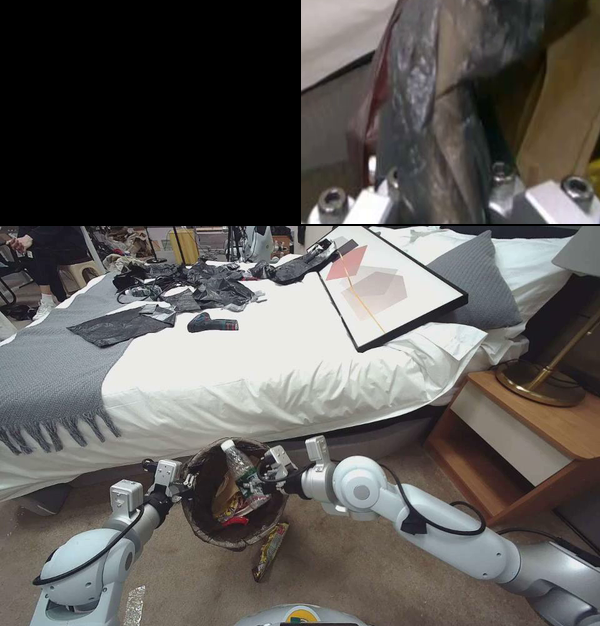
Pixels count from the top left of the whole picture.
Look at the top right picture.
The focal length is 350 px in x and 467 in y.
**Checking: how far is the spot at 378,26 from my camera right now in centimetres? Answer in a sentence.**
The range from the camera to the spot at 378,26 is 31.4 centimeters.

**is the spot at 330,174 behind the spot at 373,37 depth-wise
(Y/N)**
Y.

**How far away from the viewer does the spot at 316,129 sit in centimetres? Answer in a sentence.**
From the lens, the spot at 316,129 is about 48.4 centimeters away.

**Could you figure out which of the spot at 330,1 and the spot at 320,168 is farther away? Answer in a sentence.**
Of the spot at 330,1 and the spot at 320,168, the one sitting further away is the spot at 320,168.

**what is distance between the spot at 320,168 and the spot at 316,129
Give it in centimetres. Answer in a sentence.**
Measured in 3D, the distance from the spot at 320,168 to the spot at 316,129 is 5.6 centimeters.

